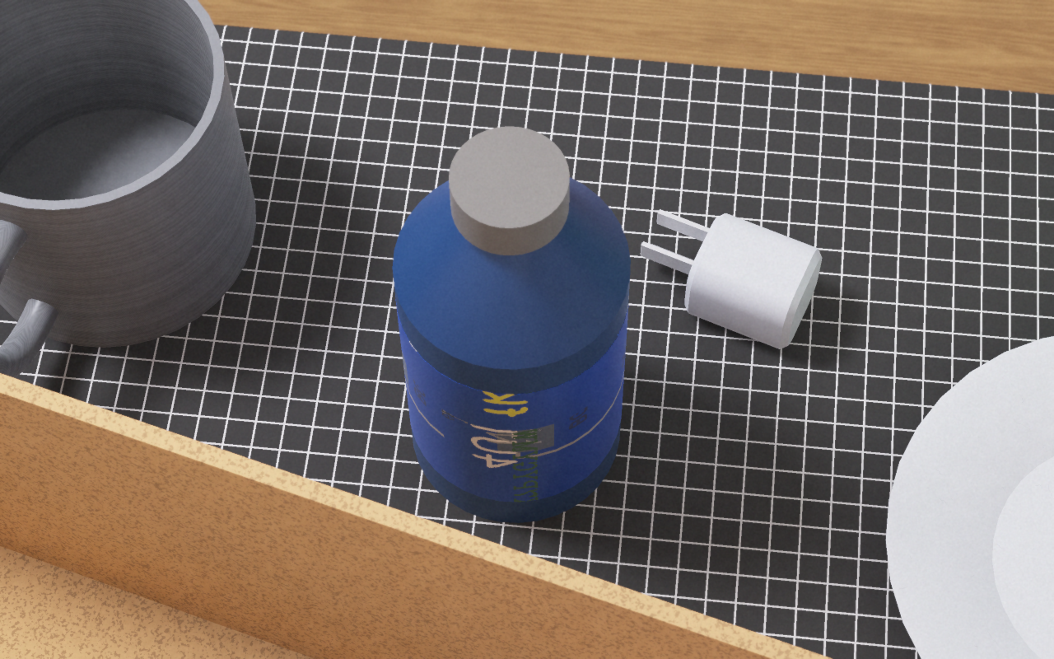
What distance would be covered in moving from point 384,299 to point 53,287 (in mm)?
103

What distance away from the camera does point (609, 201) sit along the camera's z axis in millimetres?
712

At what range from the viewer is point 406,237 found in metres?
0.587

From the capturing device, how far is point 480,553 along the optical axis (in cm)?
52.3

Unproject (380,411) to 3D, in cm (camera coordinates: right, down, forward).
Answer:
(-4.5, 2.5, 67.6)

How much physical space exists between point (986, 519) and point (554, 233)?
7.00 inches

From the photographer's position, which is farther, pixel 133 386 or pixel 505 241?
pixel 133 386

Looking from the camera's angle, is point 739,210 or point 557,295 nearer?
point 557,295

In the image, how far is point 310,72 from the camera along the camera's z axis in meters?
0.737

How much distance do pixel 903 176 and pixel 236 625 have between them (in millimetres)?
257

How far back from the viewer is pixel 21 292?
0.667m

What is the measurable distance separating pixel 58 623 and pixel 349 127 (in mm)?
190

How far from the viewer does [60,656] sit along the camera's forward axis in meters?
0.635

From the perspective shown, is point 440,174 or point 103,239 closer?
point 103,239

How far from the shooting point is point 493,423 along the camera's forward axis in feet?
1.972

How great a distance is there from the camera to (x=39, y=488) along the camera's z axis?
0.595 metres

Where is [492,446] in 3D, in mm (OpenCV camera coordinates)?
(-9, 32, 614)
